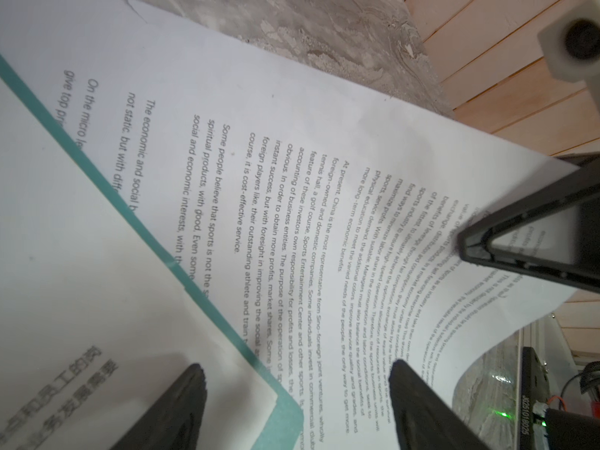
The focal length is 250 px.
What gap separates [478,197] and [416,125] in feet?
0.167

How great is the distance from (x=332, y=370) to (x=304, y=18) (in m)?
0.236

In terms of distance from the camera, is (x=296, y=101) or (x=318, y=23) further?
(x=318, y=23)

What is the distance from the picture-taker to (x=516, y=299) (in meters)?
0.144

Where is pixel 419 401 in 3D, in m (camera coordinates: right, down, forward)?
(0.034, 0.048, 0.072)

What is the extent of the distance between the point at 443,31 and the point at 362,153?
42.1 centimetres

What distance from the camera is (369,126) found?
0.139 meters

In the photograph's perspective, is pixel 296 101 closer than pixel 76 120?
No

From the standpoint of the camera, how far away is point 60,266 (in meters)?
0.079

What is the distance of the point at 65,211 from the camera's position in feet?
0.271

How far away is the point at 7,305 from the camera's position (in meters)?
0.070

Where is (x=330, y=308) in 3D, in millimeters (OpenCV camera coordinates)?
(17, 45, 144)

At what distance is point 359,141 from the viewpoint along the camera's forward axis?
14.0 cm

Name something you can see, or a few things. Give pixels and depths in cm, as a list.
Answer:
- headed sheet (21, 273): 7.3 cm
- loose sheet (294, 175): 13.2 cm

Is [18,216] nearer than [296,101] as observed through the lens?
Yes

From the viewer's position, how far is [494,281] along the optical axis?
142mm

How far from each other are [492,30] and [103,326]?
55.3 centimetres

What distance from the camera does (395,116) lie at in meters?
0.138
